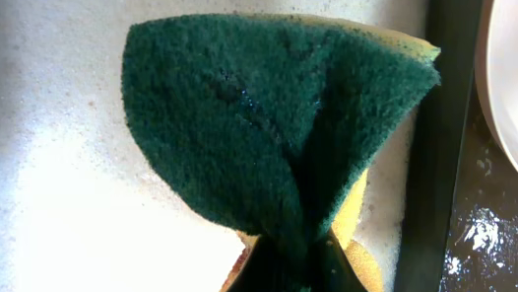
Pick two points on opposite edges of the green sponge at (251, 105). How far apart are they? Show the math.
Actual span ≈ 5.0 cm
Edge pixels: (188, 204), (304, 24)
Span in pixels = √((304 - 188)² + (204 - 24)²) = 214 px
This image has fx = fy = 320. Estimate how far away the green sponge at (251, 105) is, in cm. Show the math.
Distance from the camera = focal length × actual span / span in pixels = 320 × 5.0 / 214 = 7.5 cm
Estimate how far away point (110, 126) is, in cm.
12.4
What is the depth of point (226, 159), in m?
0.075
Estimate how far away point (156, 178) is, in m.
0.130
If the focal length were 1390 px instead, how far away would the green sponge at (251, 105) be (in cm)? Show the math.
Distance from the camera = focal length × actual span / span in pixels = 1390 × 5.0 / 214 = 32.5 cm
